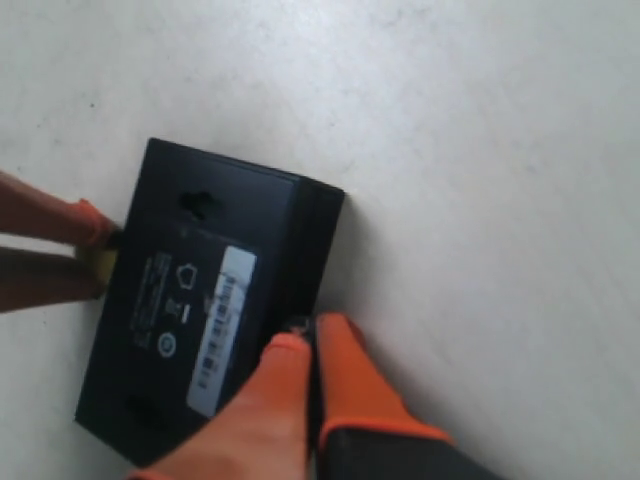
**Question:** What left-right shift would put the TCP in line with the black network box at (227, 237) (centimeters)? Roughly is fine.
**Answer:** Left: 2 centimeters

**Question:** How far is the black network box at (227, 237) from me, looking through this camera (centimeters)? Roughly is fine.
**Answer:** About 11 centimeters

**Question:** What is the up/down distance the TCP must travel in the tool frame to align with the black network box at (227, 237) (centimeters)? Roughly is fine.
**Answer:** Up: 3 centimeters

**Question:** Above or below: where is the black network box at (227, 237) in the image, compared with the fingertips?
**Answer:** Above

